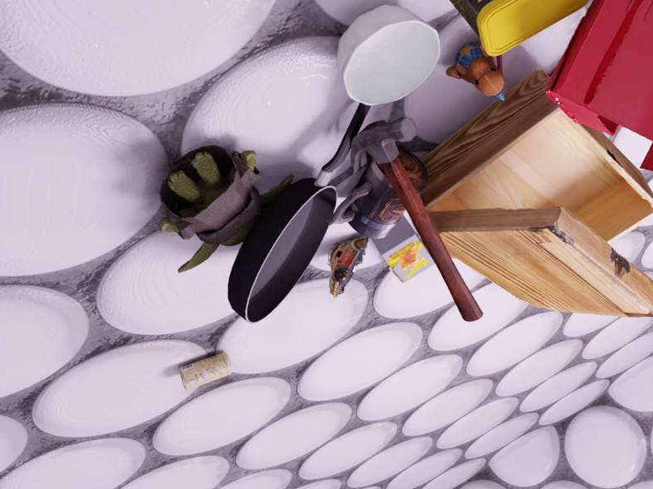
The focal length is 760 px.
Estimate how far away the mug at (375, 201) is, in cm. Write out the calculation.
Opposite edges: (411, 151), (357, 232)
Actual size across the line of sight ≈ 13.2 cm
Size in the image = sqrt((411 - 357)^2 + (232 - 151)^2) = 97 px
Distance from the camera = focal length * actual size / size in the image = 760 * 13.2 / 97 = 103.4 cm
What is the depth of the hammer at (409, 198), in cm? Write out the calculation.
Opposite edges: (393, 119), (467, 321)
Actual size across the line of sight ≈ 27.0 cm
Size in the image = sqrt((467 - 393)^2 + (321 - 119)^2) = 215 px
Distance from the camera = focal length * actual size / size in the image = 760 * 27.0 / 215 = 95.4 cm
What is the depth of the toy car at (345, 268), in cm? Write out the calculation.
Opposite edges: (365, 236), (330, 293)
Actual size across the line of sight ≈ 10.1 cm
Size in the image = sqrt((365 - 330)^2 + (293 - 236)^2) = 67 px
Distance from the camera = focal length * actual size / size in the image = 760 * 10.1 / 67 = 114.6 cm
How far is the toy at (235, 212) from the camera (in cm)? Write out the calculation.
Opposite edges: (259, 171), (177, 270)
Actual size across the line of sight ≈ 15.1 cm
Size in the image = sqrt((259 - 177)^2 + (270 - 171)^2) = 129 px
Distance from the camera = focal length * actual size / size in the image = 760 * 15.1 / 129 = 89.0 cm
